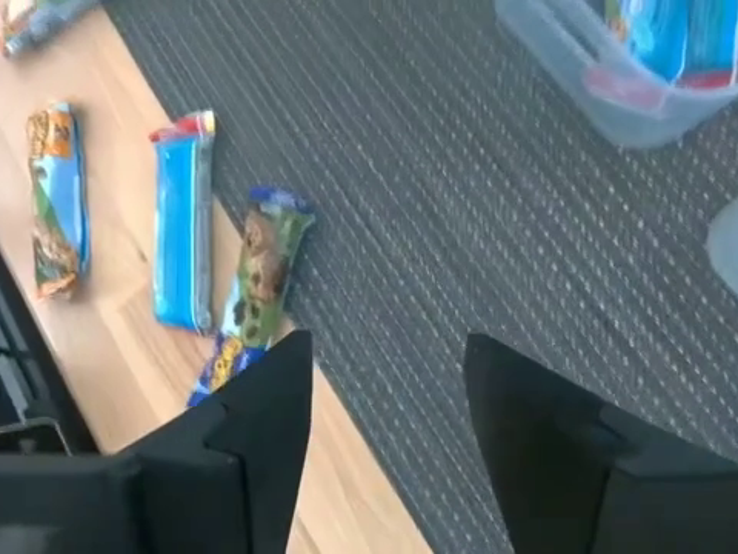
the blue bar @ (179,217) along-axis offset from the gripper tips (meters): 0.18
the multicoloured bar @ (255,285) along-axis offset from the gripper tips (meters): 0.15
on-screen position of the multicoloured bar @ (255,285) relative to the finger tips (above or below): above
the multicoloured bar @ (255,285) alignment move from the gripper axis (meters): 0.06 to the left, 0.04 down
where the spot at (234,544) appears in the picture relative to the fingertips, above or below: below
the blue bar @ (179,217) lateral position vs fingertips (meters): 0.10 to the left
